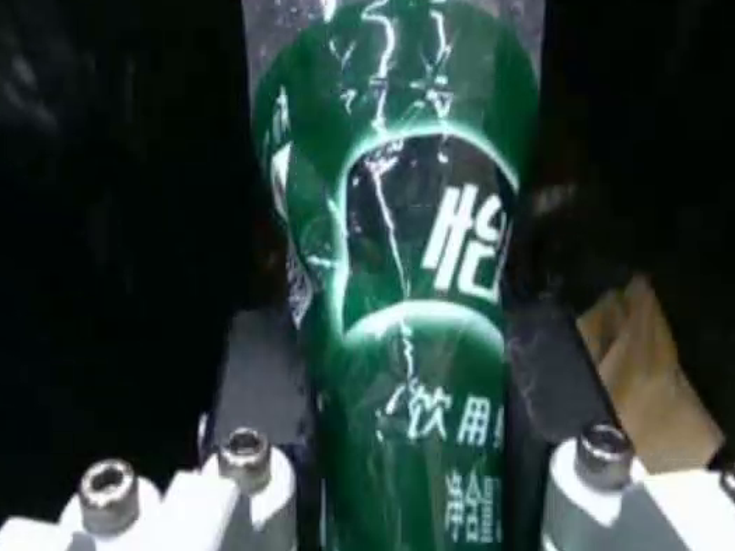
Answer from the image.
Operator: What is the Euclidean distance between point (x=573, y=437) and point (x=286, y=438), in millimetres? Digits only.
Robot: 37
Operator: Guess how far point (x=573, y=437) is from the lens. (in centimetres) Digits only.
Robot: 8.9
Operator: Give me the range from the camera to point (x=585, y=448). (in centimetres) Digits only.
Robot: 8.5
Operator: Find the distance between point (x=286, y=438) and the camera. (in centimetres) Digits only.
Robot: 8.9
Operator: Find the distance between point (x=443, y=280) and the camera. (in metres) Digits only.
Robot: 0.097
